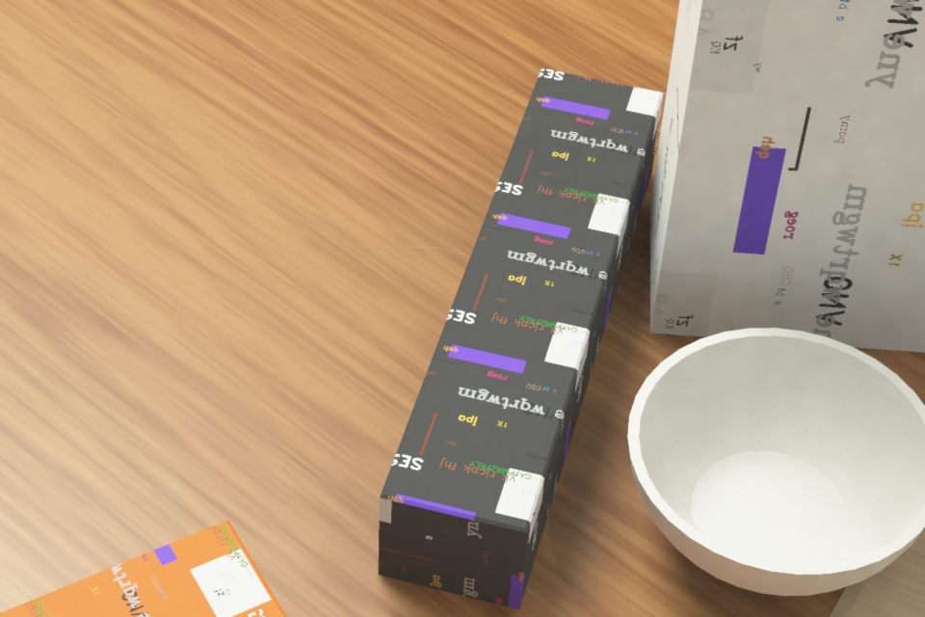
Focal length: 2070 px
distance camera to the bowl at (780, 460) (inches): 24
viewer distance to point (98, 438) (inches): 24
point (797, 190) z distance from camera (inches): 23
